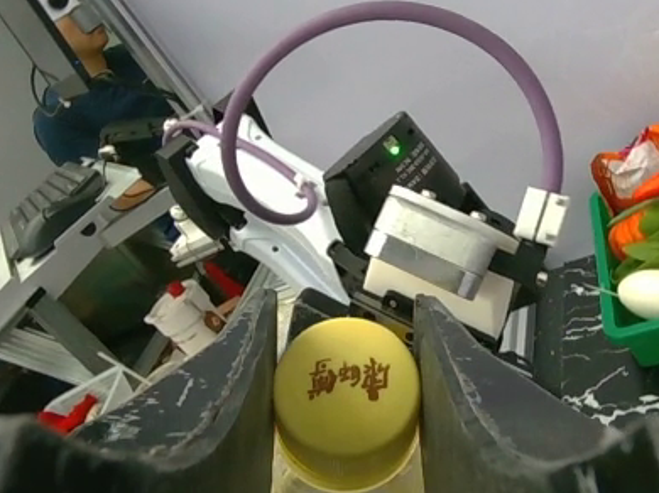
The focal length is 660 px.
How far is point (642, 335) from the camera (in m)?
0.588
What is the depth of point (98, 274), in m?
2.771
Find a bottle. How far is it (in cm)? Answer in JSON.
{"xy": [345, 473], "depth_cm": 12.1}
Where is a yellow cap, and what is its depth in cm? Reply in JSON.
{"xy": [345, 394], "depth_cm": 12.3}
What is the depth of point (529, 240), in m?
0.232
